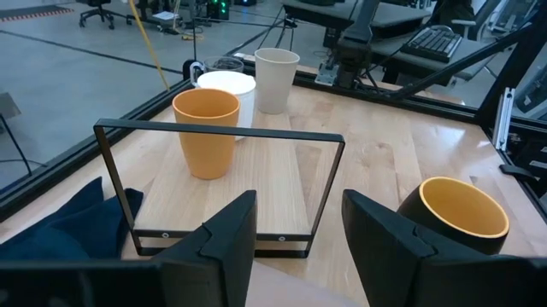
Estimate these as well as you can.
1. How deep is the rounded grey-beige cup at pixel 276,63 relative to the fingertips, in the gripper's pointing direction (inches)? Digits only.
16.2
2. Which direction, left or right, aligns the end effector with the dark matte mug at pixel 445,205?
right
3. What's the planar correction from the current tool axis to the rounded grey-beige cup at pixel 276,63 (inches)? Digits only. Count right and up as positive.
(-0.4, 1.7)
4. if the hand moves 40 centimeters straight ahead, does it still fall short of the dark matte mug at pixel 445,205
No
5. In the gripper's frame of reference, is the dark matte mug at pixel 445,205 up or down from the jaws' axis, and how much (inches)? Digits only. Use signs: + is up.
-4.6
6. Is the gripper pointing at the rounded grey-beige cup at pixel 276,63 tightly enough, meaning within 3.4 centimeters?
No
